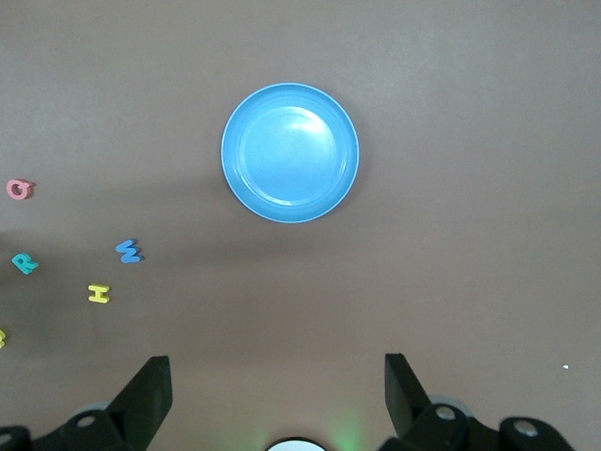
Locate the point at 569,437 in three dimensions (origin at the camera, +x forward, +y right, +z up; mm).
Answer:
(653, 483, -380)

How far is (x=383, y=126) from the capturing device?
523 mm

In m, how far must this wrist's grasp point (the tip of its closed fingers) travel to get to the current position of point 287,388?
0.54

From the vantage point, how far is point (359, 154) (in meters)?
0.54

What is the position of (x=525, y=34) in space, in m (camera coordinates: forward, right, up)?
(0.482, 0.299, 0.258)

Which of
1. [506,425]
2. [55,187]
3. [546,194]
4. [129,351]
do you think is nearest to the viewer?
[506,425]

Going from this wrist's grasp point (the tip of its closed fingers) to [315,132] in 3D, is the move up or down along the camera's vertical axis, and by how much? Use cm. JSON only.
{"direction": "up", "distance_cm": 19.7}

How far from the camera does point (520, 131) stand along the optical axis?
1.690 feet

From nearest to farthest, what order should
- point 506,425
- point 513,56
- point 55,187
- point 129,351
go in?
point 506,425 → point 513,56 → point 55,187 → point 129,351

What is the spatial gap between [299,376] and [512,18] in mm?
635

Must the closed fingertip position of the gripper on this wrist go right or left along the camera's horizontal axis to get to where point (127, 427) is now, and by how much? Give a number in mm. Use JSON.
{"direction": "left", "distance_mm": 44}

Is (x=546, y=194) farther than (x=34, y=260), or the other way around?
(x=34, y=260)

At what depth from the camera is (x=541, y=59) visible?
0.49 m

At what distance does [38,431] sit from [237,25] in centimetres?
83.3

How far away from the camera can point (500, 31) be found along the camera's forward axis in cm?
48.3

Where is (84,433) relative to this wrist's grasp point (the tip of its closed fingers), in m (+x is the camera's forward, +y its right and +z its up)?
(-0.066, -0.048, 0.004)

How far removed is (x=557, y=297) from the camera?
0.58m

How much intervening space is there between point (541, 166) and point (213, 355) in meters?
0.61

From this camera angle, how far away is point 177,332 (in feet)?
2.08

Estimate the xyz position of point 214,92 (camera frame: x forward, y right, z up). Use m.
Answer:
(0.523, -0.127, 0.194)

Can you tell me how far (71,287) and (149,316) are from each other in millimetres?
142

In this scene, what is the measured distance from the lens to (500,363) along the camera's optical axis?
0.62m

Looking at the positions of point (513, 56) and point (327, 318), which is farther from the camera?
point (327, 318)

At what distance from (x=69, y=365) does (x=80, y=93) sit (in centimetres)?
48.4

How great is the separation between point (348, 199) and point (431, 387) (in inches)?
14.62

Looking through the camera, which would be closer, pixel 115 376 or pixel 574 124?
pixel 574 124

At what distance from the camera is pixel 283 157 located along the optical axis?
53.8 cm
